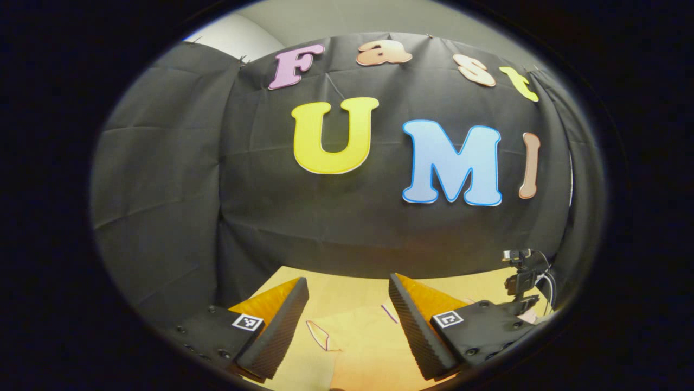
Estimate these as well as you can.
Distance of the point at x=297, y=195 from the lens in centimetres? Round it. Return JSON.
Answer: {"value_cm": 66}
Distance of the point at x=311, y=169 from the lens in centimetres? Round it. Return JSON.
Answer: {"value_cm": 63}
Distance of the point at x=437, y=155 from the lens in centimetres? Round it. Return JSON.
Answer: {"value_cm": 54}
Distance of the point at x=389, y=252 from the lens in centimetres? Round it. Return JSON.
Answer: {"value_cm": 63}
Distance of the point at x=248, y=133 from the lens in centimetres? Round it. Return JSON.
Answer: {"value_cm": 68}
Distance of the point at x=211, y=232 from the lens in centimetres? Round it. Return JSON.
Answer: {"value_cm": 71}
